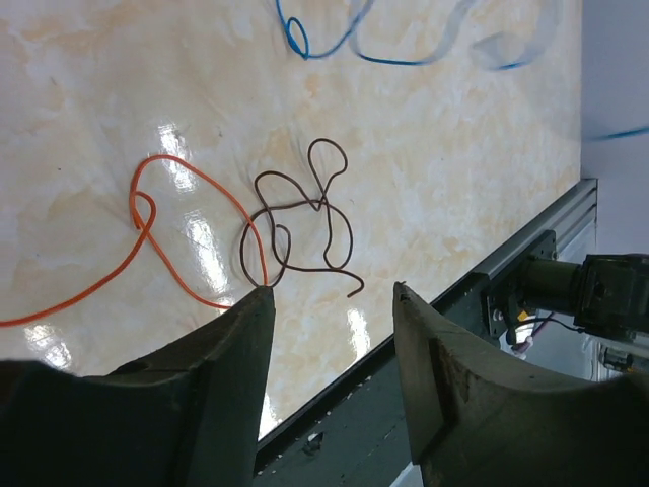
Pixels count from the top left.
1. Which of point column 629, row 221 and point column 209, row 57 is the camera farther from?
Point column 629, row 221
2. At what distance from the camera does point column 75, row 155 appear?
17.2 cm
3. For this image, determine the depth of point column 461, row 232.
40.1 cm
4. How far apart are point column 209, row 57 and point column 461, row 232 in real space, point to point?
29.0 cm
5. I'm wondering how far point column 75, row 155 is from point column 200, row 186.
5.9 cm
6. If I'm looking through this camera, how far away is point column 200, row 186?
21.2 cm
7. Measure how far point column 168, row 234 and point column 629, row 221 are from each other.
75.8 cm
